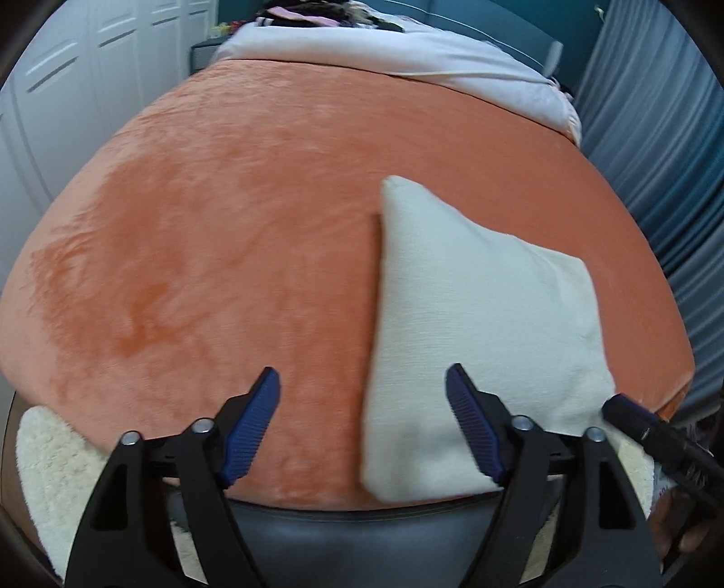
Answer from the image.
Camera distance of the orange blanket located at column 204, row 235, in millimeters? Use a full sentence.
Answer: The orange blanket located at column 204, row 235 is at a depth of 233mm.
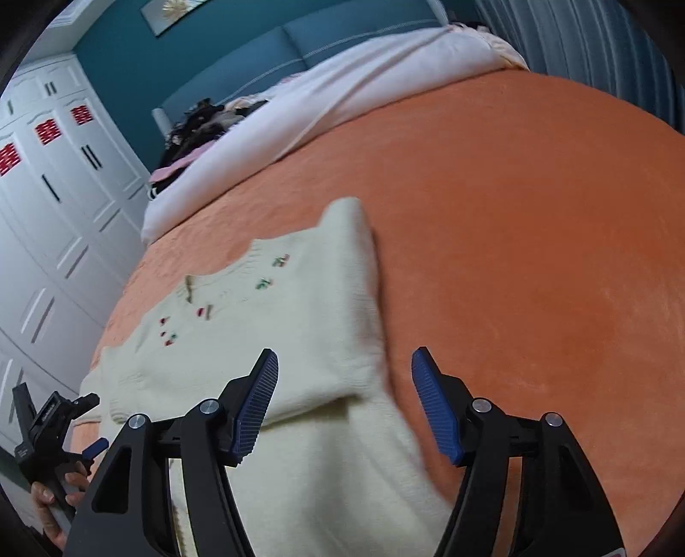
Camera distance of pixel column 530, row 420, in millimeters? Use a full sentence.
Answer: Pixel column 530, row 420 is at a depth of 65mm.
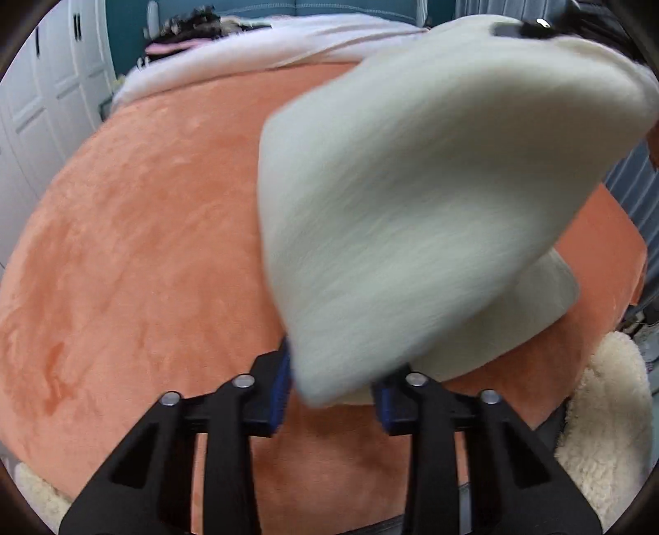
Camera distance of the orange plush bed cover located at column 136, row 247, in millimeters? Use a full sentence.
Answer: The orange plush bed cover located at column 136, row 247 is at a depth of 194mm.
